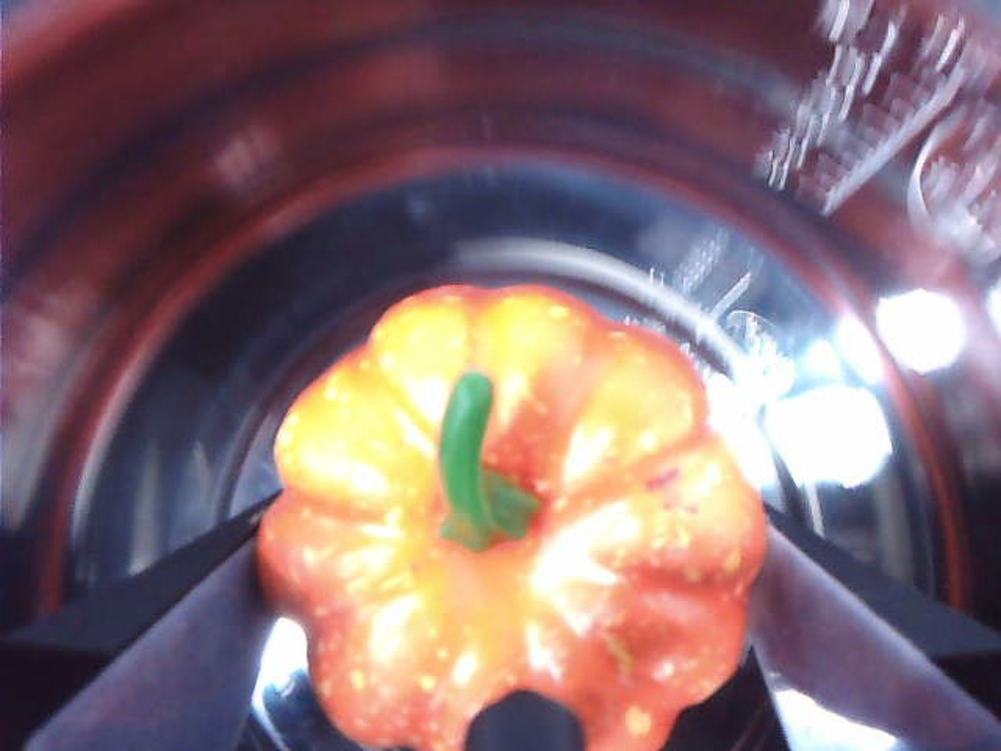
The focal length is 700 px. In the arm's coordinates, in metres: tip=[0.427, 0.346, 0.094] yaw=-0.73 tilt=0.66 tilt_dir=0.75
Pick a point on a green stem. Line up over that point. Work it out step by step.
Green stem: at (471, 471)
Where the gripper would land: (512, 509)
Offset right in the image ≈ -0.008 m
Offset up in the image ≈ 0.000 m
Image right, in the arm's axes = (cos(yaw), sin(yaw)) = (cos(-0.73), sin(-0.73)) = (0.745, -0.667)
Image up, in the arm's axes = (-sin(yaw), cos(yaw)) = (0.667, 0.745)
Move = offset right × image right + offset up × image up = -0.008 × (0.745, -0.667) + 0.000 × (0.667, 0.745) = (-0.006, 0.005) m
New position = tip + move = (0.427, 0.346) + (-0.006, 0.005) = (0.421, 0.351) m
Length of the move = √((-0.006)² + 0.005²) = 0.008 m
Lined up before the move (within 0.02 m)? 0.008 < 0.02, so yes
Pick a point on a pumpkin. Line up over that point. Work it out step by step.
Pumpkin: at (509, 587)
Where the gripper would land: (512, 509)
Offset right in the image ≈ -0.003 m
Offset up in the image ≈ -0.013 m
Image right, in the arm's axes = (cos(yaw), sin(yaw)) = (cos(-0.73), sin(-0.73)) = (0.745, -0.667)
Image up, in the arm's axes = (-sin(yaw), cos(yaw)) = (0.667, 0.745)
Move = offset right × image right + offset up × image up = -0.003 × (0.745, -0.667) + (-0.013) × (0.667, 0.745) = (-0.011, -0.008) m
New position = tip + move = (0.427, 0.346) + (-0.011, -0.008) = (0.416, 0.338) m
Length of the move = √((-0.011)² + (-0.008)²) = 0.014 m
Lined up before the move (within 0.02 m)? 0.014 < 0.02, so yes
